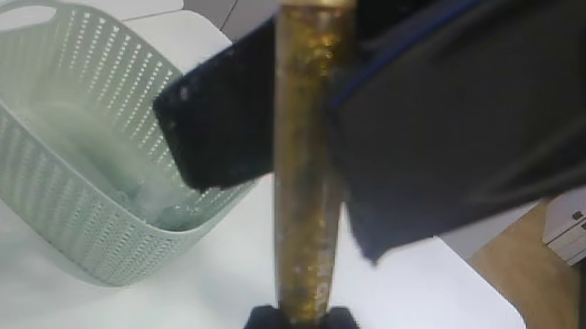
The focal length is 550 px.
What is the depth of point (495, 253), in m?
2.262
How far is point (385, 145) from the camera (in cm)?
9.0
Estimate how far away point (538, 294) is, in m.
2.248
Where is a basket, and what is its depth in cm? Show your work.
Position in the image: (53, 96)
Endpoints: (8, 205), (158, 55)
Size in pixels = √((158 - 8)² + (205 - 55)²) = 212 px
Physical size ≈ 17.0 cm
Depth = focal length · physical size / size in pixels = 550 · 17.0 / 212 = 44.1 cm
